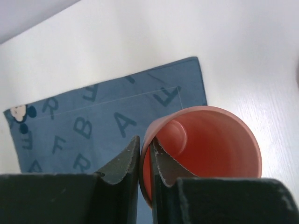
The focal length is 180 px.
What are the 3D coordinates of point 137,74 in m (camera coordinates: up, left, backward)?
(0.089, 0.028, -0.415)

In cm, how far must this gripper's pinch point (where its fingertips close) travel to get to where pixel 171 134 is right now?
10.8

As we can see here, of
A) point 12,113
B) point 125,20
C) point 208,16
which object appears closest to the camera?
point 208,16

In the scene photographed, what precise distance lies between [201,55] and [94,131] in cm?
31.2

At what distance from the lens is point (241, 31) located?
1.129ft

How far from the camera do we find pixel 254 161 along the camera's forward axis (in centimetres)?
14.8

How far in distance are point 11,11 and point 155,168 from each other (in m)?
0.528

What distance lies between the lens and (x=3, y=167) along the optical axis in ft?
1.948

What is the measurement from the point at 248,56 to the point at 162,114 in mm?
203

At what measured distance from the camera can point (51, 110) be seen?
50.3 centimetres

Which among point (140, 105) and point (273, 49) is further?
point (140, 105)

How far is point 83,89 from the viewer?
1.522 feet

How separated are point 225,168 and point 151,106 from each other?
0.847ft

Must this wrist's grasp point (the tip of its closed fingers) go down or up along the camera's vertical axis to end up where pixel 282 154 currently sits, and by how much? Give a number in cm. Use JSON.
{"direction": "down", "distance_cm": 5.8}

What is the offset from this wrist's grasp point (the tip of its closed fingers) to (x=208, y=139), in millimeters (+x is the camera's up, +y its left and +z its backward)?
(-10, -72, -63)

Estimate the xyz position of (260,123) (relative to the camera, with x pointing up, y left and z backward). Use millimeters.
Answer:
(-19, -215, -350)

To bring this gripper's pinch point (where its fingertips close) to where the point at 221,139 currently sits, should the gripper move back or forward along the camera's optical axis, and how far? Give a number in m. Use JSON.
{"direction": "forward", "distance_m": 0.042}

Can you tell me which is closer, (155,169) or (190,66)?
(155,169)

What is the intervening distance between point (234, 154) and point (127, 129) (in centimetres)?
29.9

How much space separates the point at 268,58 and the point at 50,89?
51.9 centimetres

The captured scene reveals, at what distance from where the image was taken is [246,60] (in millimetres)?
346

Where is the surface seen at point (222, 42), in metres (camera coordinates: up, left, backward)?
(0.139, -0.142, -0.356)

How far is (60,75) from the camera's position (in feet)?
1.580

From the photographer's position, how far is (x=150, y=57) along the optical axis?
15.85 inches

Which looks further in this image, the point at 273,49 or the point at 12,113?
the point at 12,113

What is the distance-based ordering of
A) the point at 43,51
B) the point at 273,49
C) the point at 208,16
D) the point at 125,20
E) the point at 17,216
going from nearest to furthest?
the point at 17,216 < the point at 273,49 < the point at 208,16 < the point at 125,20 < the point at 43,51
